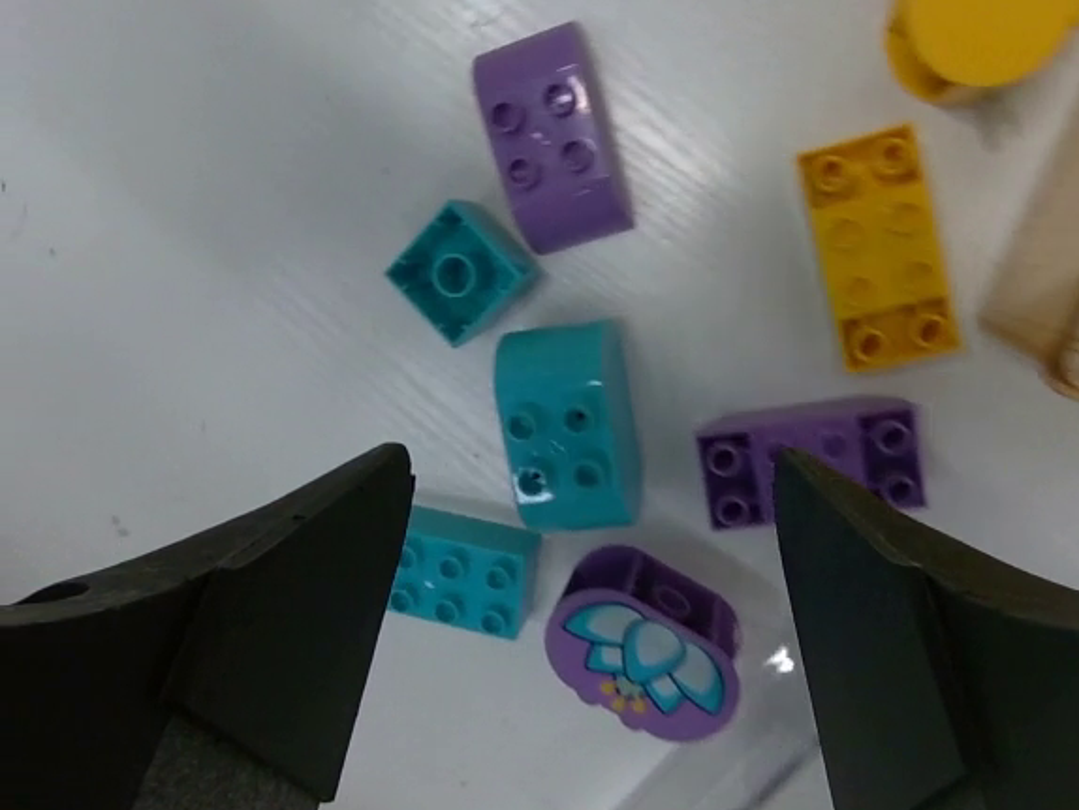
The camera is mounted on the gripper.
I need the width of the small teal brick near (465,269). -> 0.035 meters
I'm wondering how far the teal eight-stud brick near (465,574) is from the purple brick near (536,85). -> 0.153 meters
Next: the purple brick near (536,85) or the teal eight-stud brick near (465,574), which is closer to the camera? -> the purple brick
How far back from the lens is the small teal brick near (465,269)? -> 0.223 meters
